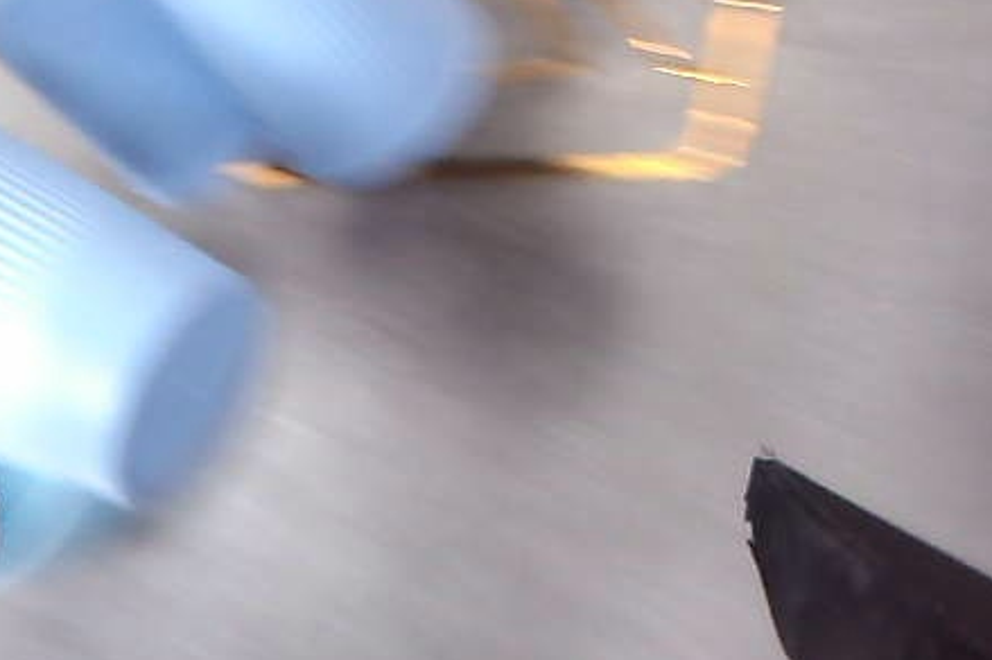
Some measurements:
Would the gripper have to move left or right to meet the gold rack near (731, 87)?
right
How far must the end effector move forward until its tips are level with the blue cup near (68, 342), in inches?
2.6 in
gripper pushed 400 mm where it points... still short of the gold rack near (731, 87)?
nope
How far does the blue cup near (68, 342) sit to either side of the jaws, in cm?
left by 5.7 cm
